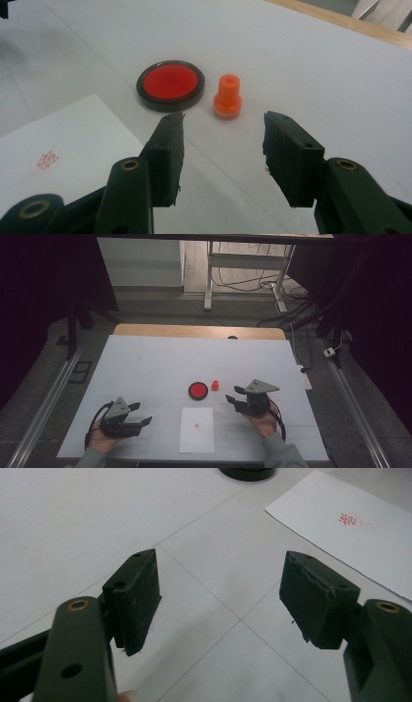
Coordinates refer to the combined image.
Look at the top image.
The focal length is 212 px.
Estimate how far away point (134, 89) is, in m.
0.23
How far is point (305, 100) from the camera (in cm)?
21.1
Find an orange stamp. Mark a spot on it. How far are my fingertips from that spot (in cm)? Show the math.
Where the fingertips would meet: pixel (222, 133), depth ≈ 11.2 cm
Orange stamp: pixel (228, 96), depth ≈ 18.0 cm
Forward = object depth − fingertip depth = 18.0 − 11.2 = 6.8 cm
Right of the fingertips ≈ 1.1 cm
Down from the fingertips ≈ -2.6 cm
Straight-line distance = √(forward² + right² + down²) = √(6.8² + 1.1² + (-2.6)²) = 7.4 cm
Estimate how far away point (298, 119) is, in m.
0.19
